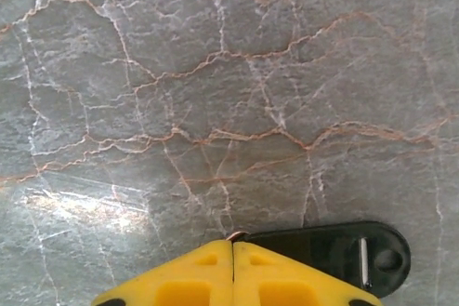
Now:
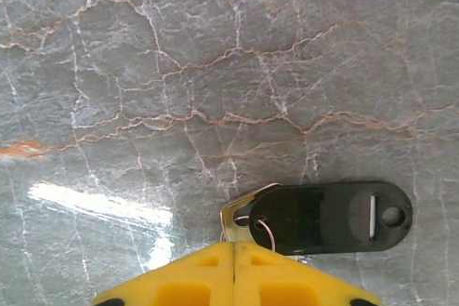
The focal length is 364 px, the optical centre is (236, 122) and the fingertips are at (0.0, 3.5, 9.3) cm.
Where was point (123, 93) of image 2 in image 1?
[88, 111]
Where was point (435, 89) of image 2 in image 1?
out of view
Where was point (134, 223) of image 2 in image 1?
[113, 260]
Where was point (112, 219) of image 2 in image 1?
[87, 256]
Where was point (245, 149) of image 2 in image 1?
[238, 170]
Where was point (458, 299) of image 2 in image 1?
out of view
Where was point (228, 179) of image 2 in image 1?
[219, 206]
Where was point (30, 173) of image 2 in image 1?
out of view
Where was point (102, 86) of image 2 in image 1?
[63, 105]
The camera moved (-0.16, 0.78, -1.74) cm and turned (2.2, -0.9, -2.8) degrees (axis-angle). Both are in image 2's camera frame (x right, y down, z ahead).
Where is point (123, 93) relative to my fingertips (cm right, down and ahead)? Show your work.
Match in image 1: (88, 111)
Lens distortion: small
Without the rotation = (88, 111) rotated by (-2.2, 0.9, 2.8) degrees = (95, 118)
Disparity in x = 95 − 123 = -28 px
Pixels from centre = 95 − 236 = -141 px
Depth = (focal length × move right − pixels from centre × move ahead) ÷ disparity = (364 × (-0.16) − (-141) × (-1.74)) ÷ (-28) = (-58.24 − 245.34) ÷ (-28) = -303.58 ÷ (-28) = 10.8 cm
Right of the camera = (x − centre x) × depth ÷ focal length = (123 − 236) × 10.8 ÷ 364 = -3.4 cm
Down from the camera = (y − centre y) × depth ÷ focal length = (93 − 122) × 10.8 ÷ 364 = -0.9 cm
From the fingertips = (right, down, depth) − fingertips = (-3.4, -0.9, 10.8) − (0.0, 3.5, 9.3) = (-3.4, -4.4, 1.5) cm
Would the fingertips close on that exact spot? no
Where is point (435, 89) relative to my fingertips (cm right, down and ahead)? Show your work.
Match in image 1: out of view, so can't triangulate
Depth by eye ≈ 10.3 cm
Right of the camera = (x − centre x) × depth ÷ focal length = (435 − 236) × 10.3 ÷ 364 = 5.6 cm
Down from the camera = (y − centre y) × depth ÷ focal length = (89 − 122) × 10.3 ÷ 364 = -0.9 cm
From the fingertips = (right, down, depth) − fingertips = (5.6, -0.9, 10.3) − (0.0, 3.5, 9.3) = (5.6, -4.4, 1.0) cm
Would the fingertips close on that exact spot? no
